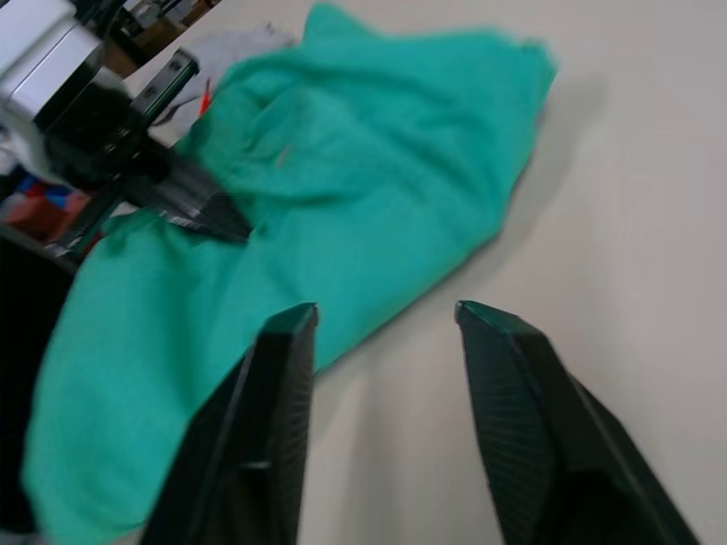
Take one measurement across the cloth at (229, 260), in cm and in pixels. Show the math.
Physical size ≈ 22.2 cm
Endpoints: (31, 423), (504, 36)
Apparent size = sqrt((504 - 31)^2 + (423 - 36)^2) = 611 px
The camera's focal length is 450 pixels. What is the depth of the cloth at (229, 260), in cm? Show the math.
Distance from the camera = focal length * physical size / apparent size = 450 * 22.2 / 611 = 16.4 cm
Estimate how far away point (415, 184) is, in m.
0.16
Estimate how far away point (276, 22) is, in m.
0.40
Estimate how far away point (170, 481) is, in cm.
5.9
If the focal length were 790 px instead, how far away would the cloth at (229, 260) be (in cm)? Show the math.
Distance from the camera = focal length * physical size / apparent size = 790 * 22.2 / 611 = 28.7 cm
